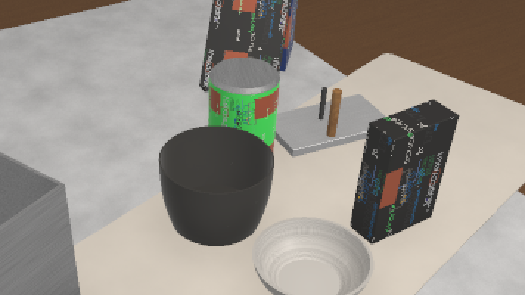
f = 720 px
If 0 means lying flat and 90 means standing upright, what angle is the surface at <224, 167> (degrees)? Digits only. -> 80
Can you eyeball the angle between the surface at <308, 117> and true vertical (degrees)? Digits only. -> 90
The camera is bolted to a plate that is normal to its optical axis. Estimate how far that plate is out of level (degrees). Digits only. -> 55
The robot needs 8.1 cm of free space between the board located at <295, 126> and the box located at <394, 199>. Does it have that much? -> Yes
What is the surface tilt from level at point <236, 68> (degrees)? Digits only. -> 0
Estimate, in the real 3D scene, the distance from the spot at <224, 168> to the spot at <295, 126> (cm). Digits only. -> 13.7
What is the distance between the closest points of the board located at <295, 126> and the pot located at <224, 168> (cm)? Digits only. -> 8.7
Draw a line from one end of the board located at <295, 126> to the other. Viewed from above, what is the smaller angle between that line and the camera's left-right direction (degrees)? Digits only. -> 28
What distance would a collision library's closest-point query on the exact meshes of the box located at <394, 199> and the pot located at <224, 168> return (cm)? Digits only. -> 8.2
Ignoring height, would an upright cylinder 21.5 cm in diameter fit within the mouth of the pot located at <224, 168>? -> No
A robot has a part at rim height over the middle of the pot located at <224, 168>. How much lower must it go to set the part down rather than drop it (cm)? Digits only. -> 6.9
